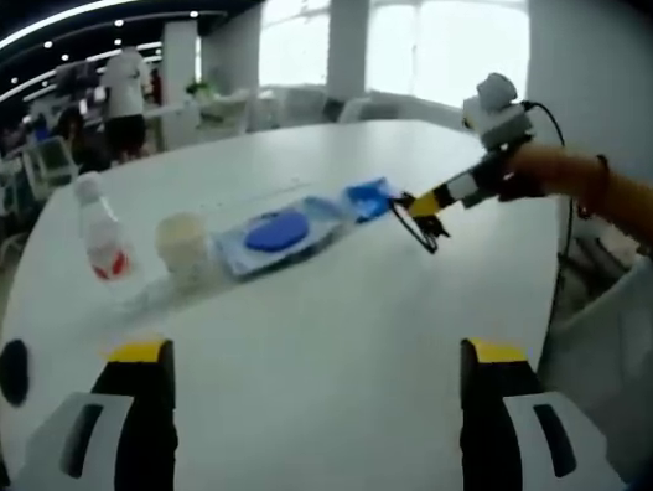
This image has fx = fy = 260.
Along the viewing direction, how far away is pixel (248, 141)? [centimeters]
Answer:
About 92.5 cm
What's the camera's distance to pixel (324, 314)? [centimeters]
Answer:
About 29.4 cm
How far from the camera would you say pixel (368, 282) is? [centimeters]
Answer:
About 34.2 cm
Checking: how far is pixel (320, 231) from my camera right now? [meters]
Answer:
About 0.408 m
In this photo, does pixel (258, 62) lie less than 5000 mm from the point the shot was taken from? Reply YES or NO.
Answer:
YES
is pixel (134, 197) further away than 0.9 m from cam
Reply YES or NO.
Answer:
NO
